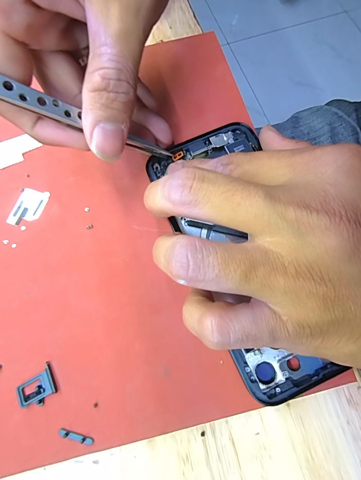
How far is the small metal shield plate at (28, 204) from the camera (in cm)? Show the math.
Opposite edges: (36, 190), (16, 226)
Real size ≈ 2.5 cm
Size in pixels = √((36 - 16)² + (226 - 190)²) = 41 px
Focal length ≈ 250 px
Distance = focal length · real size / size in pixels = 250 · 2.5 / 41 = 15.2 cm
